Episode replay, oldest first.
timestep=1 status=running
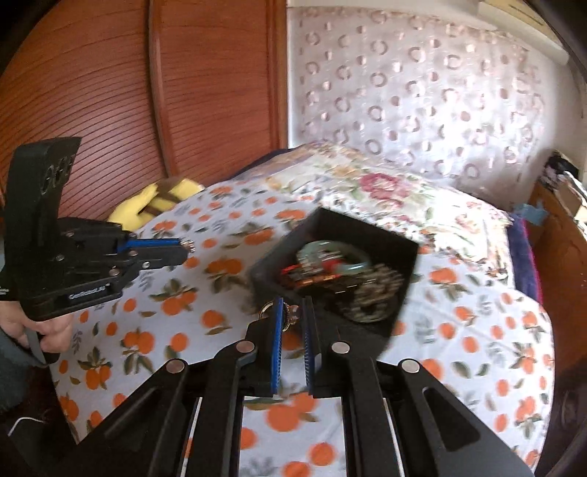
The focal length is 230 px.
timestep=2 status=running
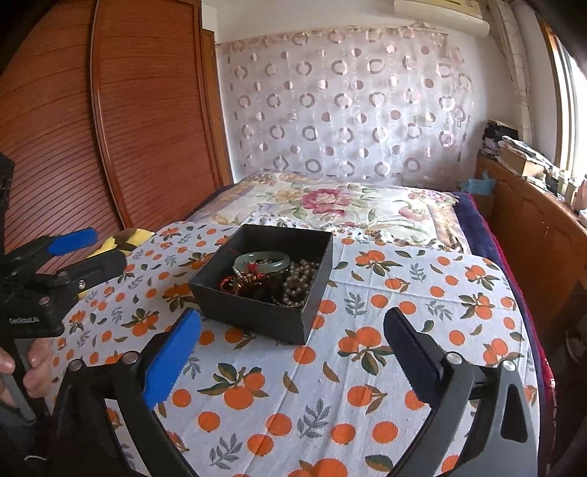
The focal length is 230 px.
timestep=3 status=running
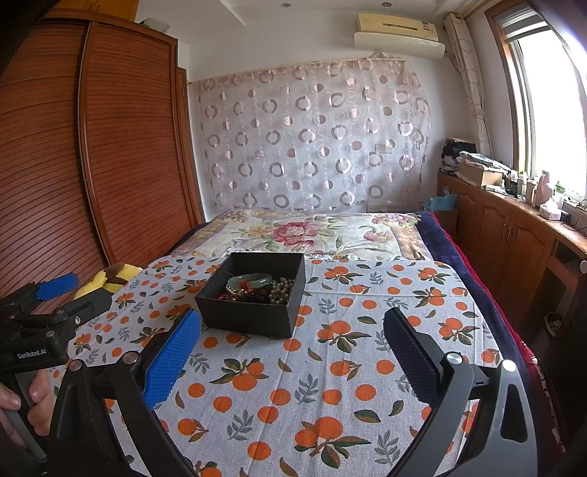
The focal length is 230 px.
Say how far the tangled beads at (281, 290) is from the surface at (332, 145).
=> 75.4 inches
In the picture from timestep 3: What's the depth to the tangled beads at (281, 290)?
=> 13.3 inches
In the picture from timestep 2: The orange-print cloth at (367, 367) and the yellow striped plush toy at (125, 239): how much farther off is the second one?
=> 14.4 inches
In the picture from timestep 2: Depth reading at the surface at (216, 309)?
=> 8.8 inches
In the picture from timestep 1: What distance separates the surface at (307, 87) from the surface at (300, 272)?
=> 86.9 inches
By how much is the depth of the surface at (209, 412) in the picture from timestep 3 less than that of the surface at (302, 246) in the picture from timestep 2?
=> 4.5 inches
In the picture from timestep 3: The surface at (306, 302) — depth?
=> 13.0 inches
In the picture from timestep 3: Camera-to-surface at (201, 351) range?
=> 10.1 inches
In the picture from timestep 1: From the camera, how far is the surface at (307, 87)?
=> 70.0 inches
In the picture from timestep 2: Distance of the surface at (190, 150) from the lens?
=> 42.7 inches
